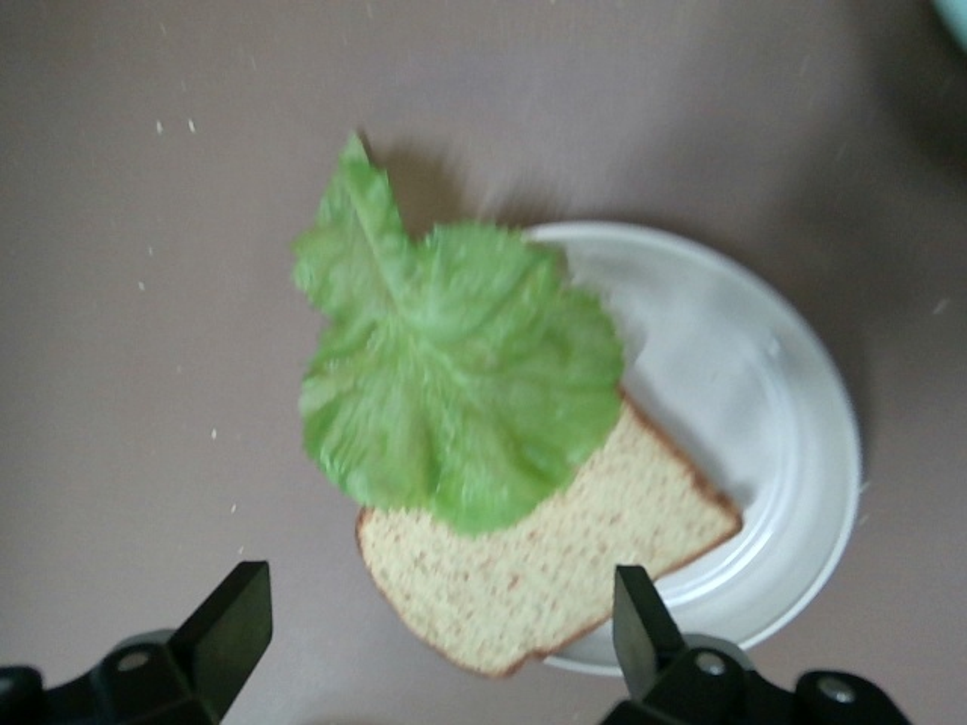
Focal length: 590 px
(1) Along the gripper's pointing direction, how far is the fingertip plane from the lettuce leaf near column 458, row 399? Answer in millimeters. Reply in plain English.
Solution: In the pointing direction, the distance still to close between the jaws and the lettuce leaf near column 458, row 399 is 72 mm.
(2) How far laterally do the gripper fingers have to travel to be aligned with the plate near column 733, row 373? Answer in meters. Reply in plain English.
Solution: The lateral offset of the plate near column 733, row 373 from the gripper fingertips is 0.106 m right.
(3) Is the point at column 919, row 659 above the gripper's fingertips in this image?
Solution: No.
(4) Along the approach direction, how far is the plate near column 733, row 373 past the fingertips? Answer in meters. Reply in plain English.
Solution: Along the tool axis, the plate near column 733, row 373 sits beyond the tool tip by 0.066 m.
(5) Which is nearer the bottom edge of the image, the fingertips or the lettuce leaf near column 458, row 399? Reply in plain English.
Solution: The fingertips are closer to the bottom edge than the lettuce leaf near column 458, row 399.
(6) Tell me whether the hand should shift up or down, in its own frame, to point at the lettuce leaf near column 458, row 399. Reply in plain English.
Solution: For pointing at the lettuce leaf near column 458, row 399, the required vertical shift in the tool frame is up.
